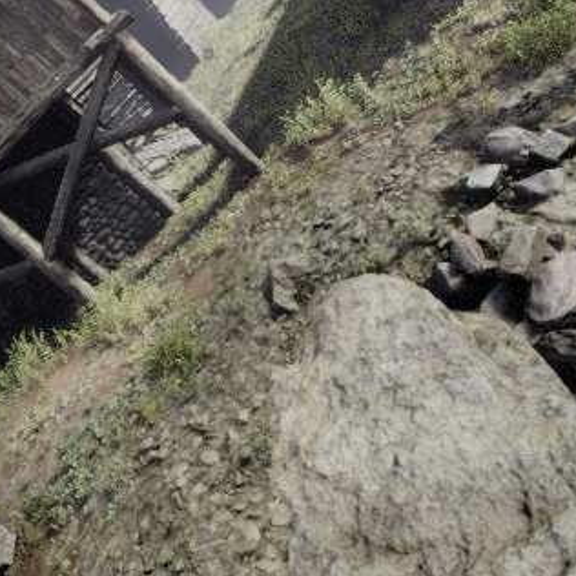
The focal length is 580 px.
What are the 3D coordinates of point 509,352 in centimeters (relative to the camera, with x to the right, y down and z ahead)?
(206, 56, 627)

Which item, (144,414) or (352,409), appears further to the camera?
(144,414)

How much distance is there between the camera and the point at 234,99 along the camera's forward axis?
713 inches

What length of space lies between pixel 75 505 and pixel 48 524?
55cm

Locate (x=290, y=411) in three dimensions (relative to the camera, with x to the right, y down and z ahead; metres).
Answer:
(-0.04, 1.45, 7.55)

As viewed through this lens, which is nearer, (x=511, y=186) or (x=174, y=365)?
(x=511, y=186)

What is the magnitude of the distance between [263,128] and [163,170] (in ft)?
13.0

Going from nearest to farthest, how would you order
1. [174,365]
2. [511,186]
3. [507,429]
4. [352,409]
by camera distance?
[507,429], [352,409], [511,186], [174,365]

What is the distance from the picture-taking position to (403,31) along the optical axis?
12.6m

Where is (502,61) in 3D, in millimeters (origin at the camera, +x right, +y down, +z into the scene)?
(3317, -3646, 9547)

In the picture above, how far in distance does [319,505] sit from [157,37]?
2746 cm

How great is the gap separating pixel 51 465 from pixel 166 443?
275 centimetres

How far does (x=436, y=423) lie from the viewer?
19.9ft

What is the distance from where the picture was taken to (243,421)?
310 inches

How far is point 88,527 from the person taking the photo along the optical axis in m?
7.61

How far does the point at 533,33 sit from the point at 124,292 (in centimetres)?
936

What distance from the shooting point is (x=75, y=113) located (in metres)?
13.2

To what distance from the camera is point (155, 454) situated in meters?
7.75

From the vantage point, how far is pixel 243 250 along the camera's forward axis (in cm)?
1117

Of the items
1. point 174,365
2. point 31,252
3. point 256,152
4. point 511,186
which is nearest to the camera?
point 511,186

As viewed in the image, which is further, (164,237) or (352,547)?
(164,237)

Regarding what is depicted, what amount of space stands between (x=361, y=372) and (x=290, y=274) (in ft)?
8.68

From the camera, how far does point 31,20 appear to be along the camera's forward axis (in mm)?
10338
